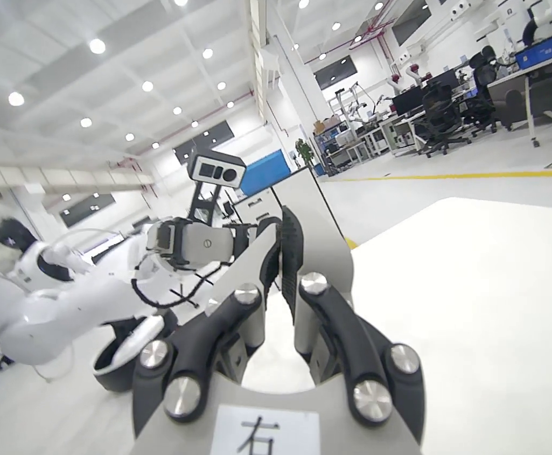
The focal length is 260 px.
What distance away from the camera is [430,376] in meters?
0.252

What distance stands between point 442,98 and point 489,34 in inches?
39.74

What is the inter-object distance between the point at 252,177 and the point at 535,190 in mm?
2028

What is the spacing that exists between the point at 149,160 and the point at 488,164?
6550 mm

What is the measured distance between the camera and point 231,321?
78mm

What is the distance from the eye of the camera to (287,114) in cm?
631.6

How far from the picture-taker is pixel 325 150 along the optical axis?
6097 millimetres

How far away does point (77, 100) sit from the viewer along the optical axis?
3.829 meters

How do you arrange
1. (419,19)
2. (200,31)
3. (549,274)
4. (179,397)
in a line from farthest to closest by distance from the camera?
(419,19)
(200,31)
(549,274)
(179,397)

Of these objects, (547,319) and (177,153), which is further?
(177,153)

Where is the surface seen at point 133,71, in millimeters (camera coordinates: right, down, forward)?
(-2308, -2541, 3990)

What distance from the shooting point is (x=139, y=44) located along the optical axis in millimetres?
3596

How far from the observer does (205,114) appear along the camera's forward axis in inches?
251.91

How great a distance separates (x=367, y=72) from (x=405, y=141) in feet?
9.481

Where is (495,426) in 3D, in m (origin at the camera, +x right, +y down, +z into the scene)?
(0.169, 0.153, 0.186)

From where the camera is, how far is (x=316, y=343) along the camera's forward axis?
88mm

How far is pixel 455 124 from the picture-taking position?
4013mm

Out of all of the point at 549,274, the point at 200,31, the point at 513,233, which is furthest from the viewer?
the point at 200,31

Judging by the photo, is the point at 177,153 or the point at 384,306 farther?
the point at 177,153

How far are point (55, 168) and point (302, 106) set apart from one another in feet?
17.178

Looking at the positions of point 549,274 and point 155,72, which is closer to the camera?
point 549,274

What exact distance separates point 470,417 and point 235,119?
22.537ft

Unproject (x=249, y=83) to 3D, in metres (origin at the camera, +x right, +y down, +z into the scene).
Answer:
(-0.607, -3.555, 6.264)
